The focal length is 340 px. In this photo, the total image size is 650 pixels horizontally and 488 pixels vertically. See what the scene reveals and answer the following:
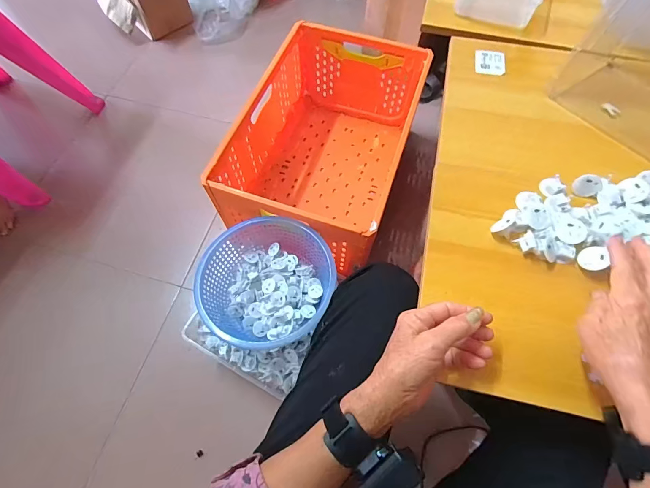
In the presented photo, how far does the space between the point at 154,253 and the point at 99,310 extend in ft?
0.888

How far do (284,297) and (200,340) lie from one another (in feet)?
0.730

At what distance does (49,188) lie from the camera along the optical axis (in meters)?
1.084

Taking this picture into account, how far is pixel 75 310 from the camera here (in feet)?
3.326

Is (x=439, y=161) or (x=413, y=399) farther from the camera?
(x=439, y=161)

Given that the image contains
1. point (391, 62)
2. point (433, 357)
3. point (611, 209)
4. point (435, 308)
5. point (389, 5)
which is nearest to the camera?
point (433, 357)

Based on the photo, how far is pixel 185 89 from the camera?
51.04 inches

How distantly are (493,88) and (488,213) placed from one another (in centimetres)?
25.1

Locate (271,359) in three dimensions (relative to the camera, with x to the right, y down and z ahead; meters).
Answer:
(-0.116, 0.250, 0.731)

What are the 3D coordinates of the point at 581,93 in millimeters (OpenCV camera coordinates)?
(415, -242, 542)

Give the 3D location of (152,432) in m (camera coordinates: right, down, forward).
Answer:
(-0.450, 0.489, 0.875)

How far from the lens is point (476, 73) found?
0.578 metres

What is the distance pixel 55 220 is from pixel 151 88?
0.593m

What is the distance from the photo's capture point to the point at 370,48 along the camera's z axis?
3.145 ft

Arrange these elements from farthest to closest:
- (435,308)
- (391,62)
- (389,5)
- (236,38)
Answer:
(236,38) → (389,5) → (391,62) → (435,308)

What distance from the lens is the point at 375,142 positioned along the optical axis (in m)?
1.138

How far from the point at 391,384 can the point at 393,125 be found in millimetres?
1013

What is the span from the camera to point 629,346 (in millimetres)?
291

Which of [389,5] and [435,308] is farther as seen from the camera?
[389,5]

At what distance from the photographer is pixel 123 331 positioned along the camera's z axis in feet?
4.038

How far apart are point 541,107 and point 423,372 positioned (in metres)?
0.493

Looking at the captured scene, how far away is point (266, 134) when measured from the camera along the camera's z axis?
3.359ft

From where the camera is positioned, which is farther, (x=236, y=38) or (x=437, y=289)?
(x=236, y=38)
